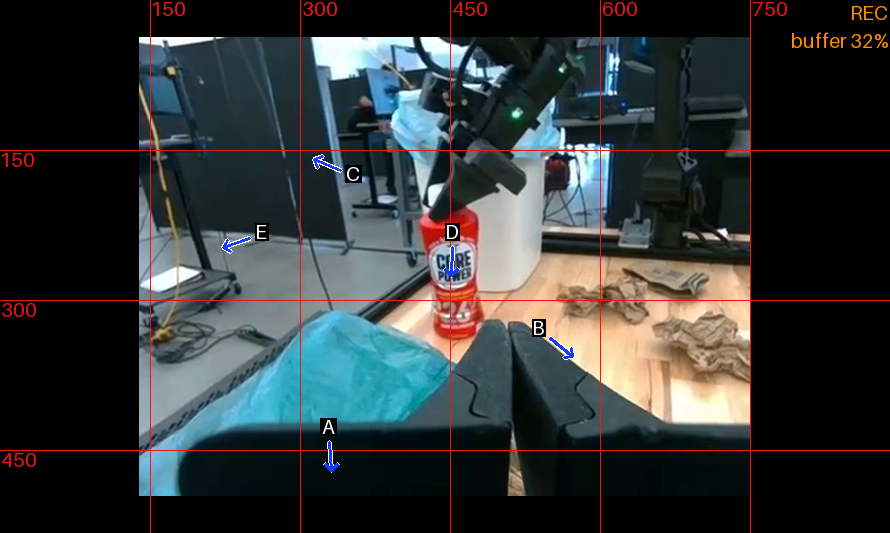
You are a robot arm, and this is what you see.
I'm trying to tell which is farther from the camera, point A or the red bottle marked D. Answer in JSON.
{"answer": "red bottle marked D"}
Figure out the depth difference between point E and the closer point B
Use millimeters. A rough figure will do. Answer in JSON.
{"answer_mm": 3463}
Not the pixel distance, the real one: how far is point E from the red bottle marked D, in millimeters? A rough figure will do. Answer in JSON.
{"answer_mm": 3996}
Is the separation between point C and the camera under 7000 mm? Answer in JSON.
{"answer": true}
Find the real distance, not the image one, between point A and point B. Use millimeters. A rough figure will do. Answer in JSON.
{"answer_mm": 448}
